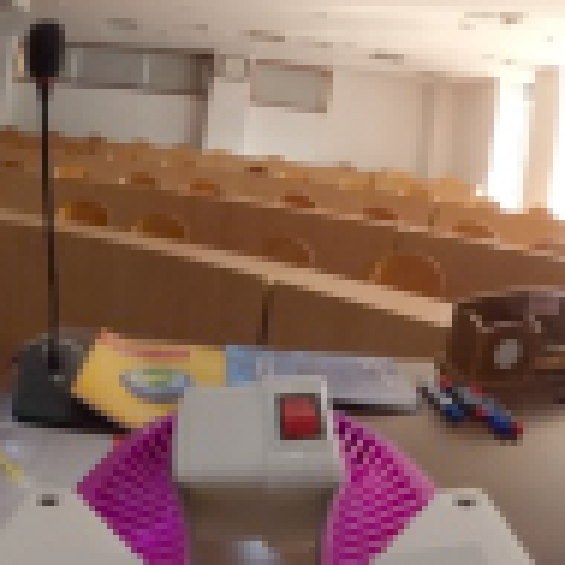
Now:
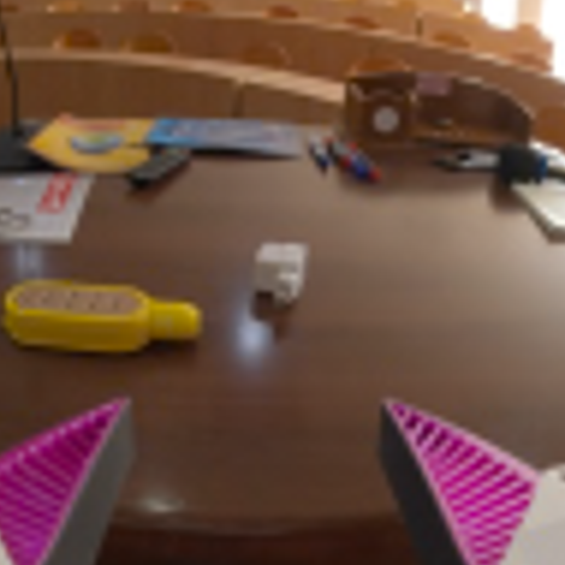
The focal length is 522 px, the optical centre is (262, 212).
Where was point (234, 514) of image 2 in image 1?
out of view
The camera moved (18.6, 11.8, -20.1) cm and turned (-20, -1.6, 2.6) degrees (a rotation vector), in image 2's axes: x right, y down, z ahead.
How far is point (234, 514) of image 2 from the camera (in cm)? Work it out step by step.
In image 1: out of view, so can't triangulate
Depth: about 30.1 cm
